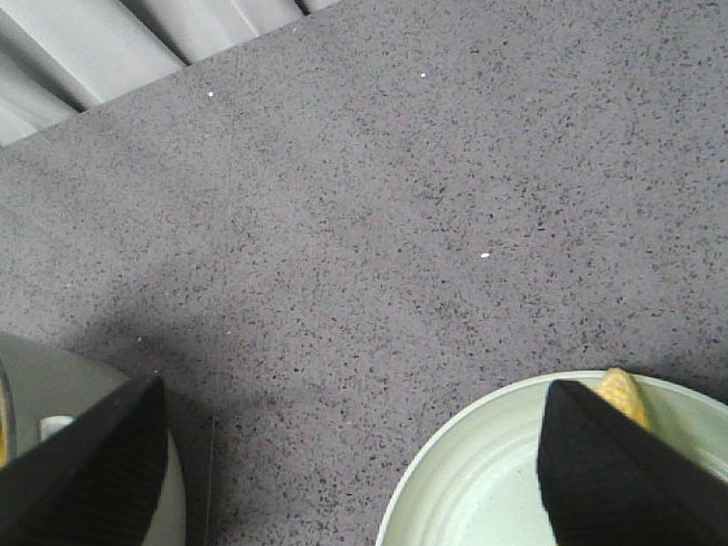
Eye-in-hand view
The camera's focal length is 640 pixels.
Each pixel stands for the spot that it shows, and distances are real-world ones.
The direct distance between the spot at x=91, y=11 and the spot at x=655, y=0 works out to 16.6 inches.
The spot at x=393, y=280 has a depth from the camera of 15.5 inches.
The distance separating the spot at x=423, y=489 and the spot at x=564, y=42 is roughly 11.4 inches.
The spot at x=91, y=11 has a depth from the camera of 20.6 inches.
As far as I can tell, the spot at x=177, y=369 is 17.4 inches from the camera.
The camera's distance to the spot at x=564, y=42 is greater than its distance to the spot at x=423, y=489 by 4.1 inches.
